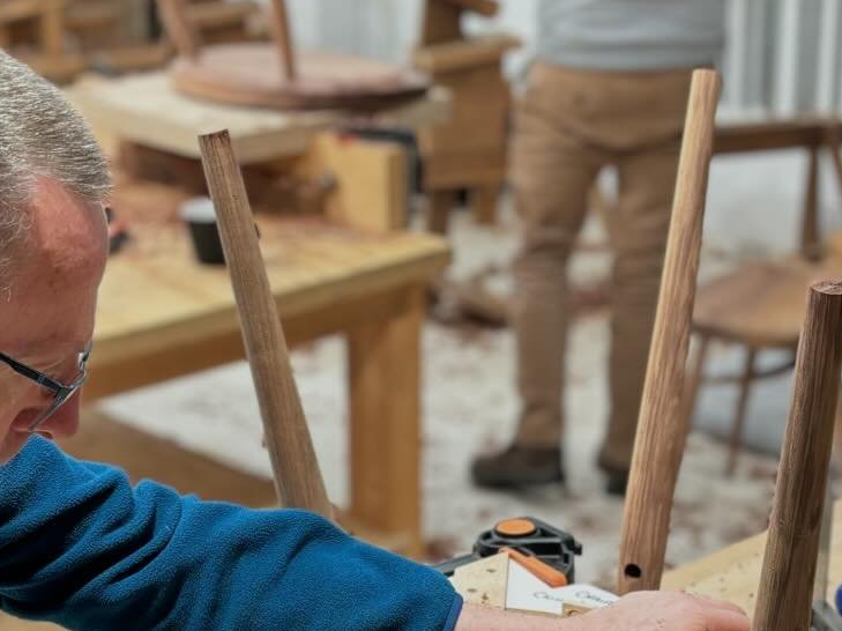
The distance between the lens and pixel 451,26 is 5.0 m.
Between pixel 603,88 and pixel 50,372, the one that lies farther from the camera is pixel 603,88.
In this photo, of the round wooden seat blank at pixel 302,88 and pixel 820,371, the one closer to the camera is pixel 820,371.
